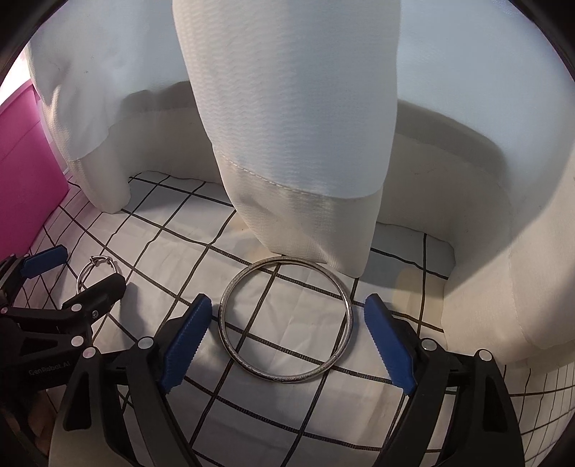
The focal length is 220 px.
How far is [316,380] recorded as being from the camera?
3.80 inches

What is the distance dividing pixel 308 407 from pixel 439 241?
0.489 feet

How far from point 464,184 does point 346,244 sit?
0.301 ft

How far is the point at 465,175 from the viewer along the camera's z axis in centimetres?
9.9

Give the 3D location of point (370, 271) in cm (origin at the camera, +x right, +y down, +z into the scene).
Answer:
(5.0, 1.6, 13.1)

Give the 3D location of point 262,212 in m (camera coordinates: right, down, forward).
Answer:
(-0.013, -0.017, 0.111)

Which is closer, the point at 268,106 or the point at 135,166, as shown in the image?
the point at 268,106

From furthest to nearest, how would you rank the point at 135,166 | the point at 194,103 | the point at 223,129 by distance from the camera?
1. the point at 135,166
2. the point at 194,103
3. the point at 223,129

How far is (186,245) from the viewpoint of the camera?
141mm

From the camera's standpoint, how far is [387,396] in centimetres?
8.9

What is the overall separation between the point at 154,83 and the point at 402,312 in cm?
24.3

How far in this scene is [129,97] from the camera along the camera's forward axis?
12.8 centimetres

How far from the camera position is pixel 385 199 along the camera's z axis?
0.140m

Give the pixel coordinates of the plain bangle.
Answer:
(286, 320)

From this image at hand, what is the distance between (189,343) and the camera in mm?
80

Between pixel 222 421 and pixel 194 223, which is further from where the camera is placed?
pixel 194 223

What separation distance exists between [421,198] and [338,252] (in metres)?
0.076

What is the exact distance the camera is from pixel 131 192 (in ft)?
0.576
